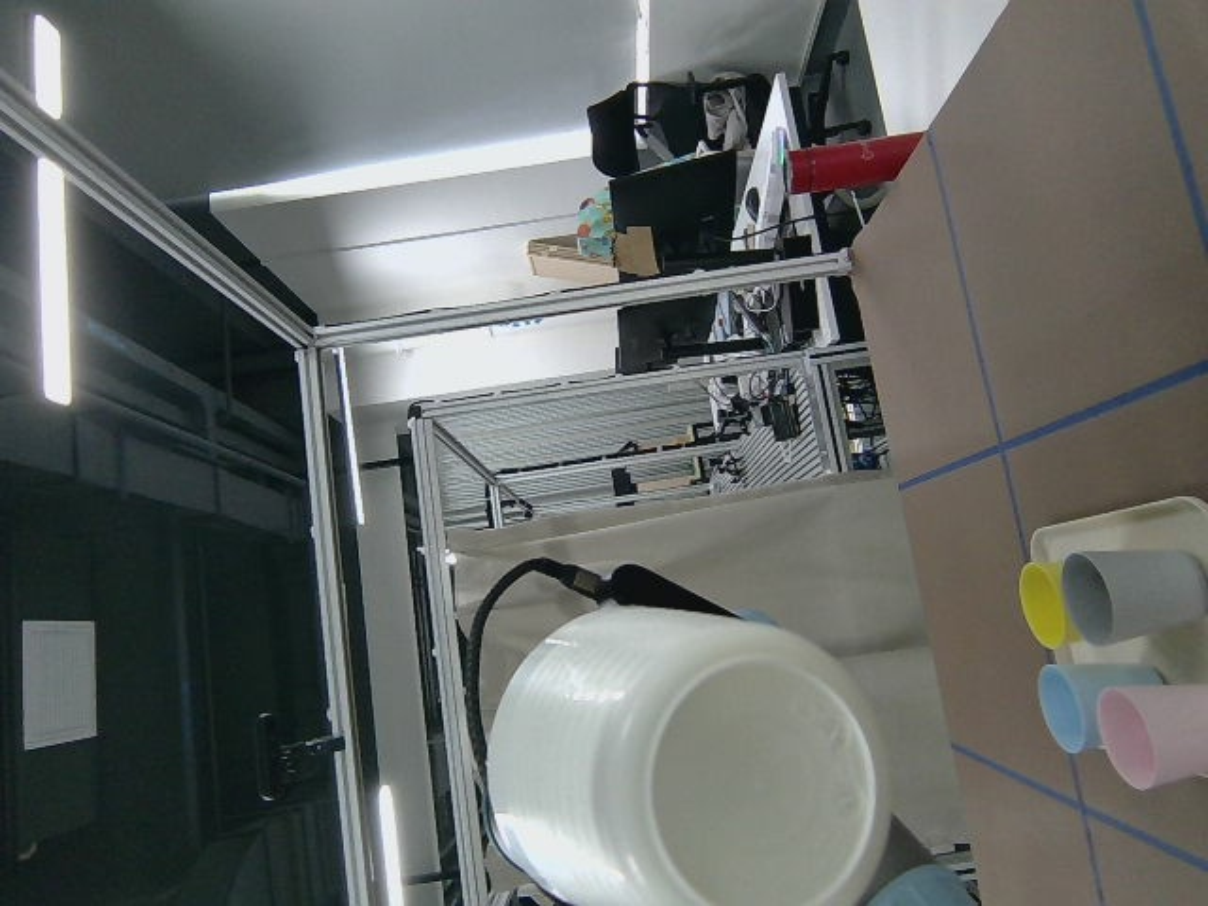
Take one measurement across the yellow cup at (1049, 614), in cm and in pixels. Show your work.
Physical size: about 7.4 cm
Edge pixels: (1035, 563), (1058, 647)
Size in pixels = sqrt((1058 - 1035)^2 + (647 - 563)^2) = 87 px
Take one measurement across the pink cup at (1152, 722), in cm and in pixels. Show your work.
Physical size: about 7.0 cm
Edge pixels: (1151, 688), (1155, 786)
Size in pixels = sqrt((1155 - 1151)^2 + (786 - 688)^2) = 98 px
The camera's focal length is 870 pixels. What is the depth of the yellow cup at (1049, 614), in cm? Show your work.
Distance = focal length * physical size / size in pixels = 870 * 7.4 / 87 = 74.0 cm
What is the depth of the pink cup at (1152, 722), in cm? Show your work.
Distance = focal length * physical size / size in pixels = 870 * 7.0 / 98 = 62.1 cm
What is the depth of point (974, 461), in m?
1.08
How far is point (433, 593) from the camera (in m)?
1.97
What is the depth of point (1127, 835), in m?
0.85
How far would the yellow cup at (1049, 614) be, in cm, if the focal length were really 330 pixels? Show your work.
Distance = focal length * physical size / size in pixels = 330 * 7.4 / 87 = 28.1 cm
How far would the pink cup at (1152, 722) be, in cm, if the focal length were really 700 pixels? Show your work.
Distance = focal length * physical size / size in pixels = 700 * 7.0 / 98 = 50.0 cm
